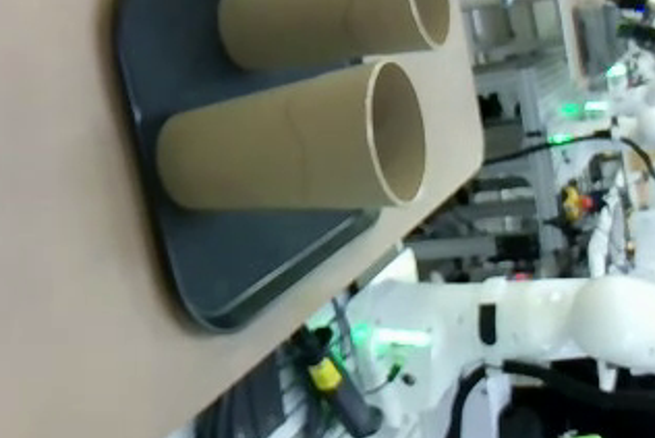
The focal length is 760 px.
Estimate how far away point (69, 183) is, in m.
0.42
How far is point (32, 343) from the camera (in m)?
0.38
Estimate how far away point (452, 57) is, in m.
1.03
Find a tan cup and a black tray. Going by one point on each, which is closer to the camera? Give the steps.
Tan cup: at (328, 142), depth: about 40.6 cm
Black tray: at (231, 260), depth: about 54.5 cm
Compare the depths: 40.6 < 54.5
Closer: tan cup
